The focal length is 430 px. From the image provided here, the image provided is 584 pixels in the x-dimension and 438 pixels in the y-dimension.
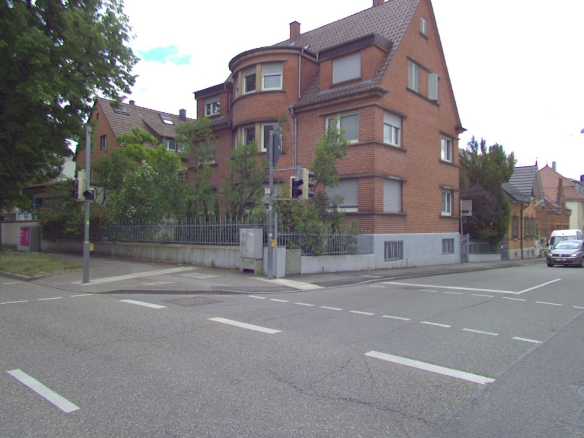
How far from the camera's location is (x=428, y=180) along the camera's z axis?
2161 cm

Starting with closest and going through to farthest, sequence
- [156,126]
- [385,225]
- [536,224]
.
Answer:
[385,225]
[536,224]
[156,126]

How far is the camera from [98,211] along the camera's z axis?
20.9 meters

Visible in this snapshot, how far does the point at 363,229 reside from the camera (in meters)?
17.9

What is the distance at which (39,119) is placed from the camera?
17.2 meters

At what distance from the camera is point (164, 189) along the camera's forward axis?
1808cm

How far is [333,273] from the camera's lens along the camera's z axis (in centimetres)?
1507

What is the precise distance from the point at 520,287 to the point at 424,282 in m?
2.87

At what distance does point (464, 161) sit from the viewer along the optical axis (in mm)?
30873

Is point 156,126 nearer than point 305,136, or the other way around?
point 305,136

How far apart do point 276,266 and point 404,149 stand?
32.4 feet

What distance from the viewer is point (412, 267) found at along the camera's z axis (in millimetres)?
19907

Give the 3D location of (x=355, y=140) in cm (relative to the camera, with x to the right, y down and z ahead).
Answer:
(273, -329, 1853)

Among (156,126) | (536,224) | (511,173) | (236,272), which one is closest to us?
(236,272)

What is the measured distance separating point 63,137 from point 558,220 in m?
49.0

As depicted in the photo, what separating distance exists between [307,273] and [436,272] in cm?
761

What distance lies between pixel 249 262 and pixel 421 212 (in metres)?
11.0

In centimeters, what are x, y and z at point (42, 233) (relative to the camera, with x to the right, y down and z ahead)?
(-1459, 85, 2485)

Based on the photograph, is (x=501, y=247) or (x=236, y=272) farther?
(x=501, y=247)

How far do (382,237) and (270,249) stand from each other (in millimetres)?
6224

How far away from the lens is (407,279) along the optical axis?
596 inches

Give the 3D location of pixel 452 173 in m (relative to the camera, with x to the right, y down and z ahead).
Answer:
(8.94, -2.49, 24.07)

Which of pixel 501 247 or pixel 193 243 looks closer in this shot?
pixel 193 243
